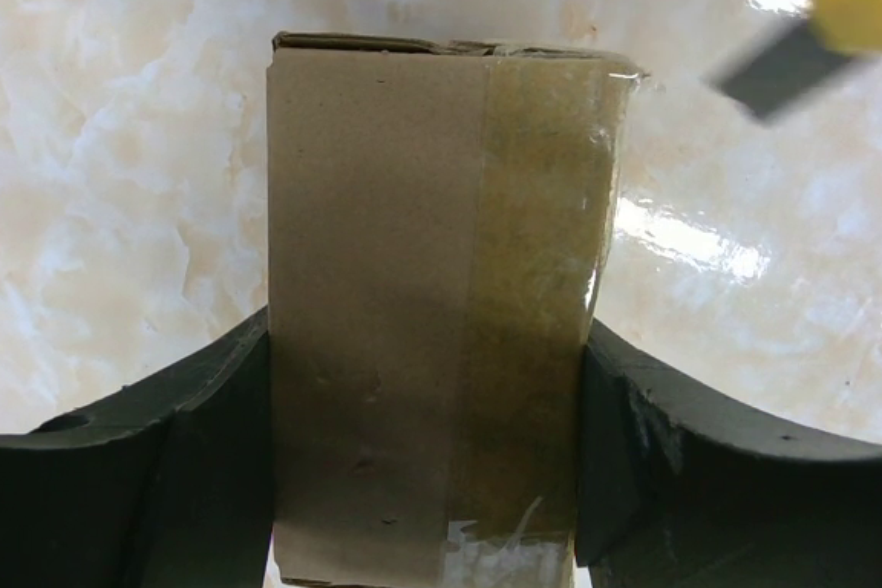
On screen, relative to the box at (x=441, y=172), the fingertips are lower.
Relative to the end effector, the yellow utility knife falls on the right.
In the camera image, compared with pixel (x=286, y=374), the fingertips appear higher.
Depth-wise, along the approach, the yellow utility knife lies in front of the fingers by 4 in.
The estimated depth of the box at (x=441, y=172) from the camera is 4 in.
